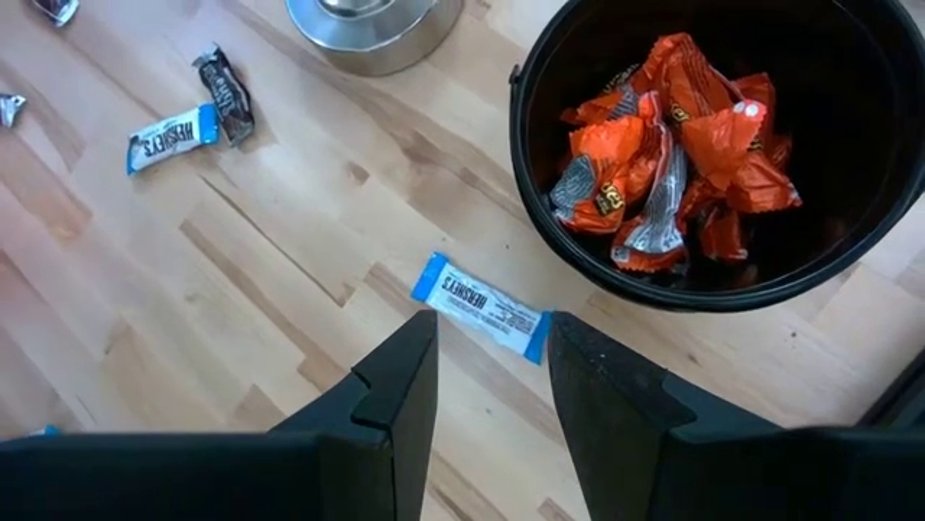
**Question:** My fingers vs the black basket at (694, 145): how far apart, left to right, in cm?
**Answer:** 9.8 cm right.

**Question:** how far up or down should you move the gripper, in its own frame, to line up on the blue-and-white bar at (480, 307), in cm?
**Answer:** 7.7 cm down.

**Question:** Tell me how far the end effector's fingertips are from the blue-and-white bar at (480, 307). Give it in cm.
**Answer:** Around 18.6 cm.

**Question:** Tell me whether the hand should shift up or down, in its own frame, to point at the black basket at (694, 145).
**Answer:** Up.

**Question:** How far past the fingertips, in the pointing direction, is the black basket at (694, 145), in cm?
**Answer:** Around 12.6 cm.

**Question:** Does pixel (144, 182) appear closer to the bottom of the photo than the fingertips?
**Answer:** No.

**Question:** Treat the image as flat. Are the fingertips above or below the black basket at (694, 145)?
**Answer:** Below.

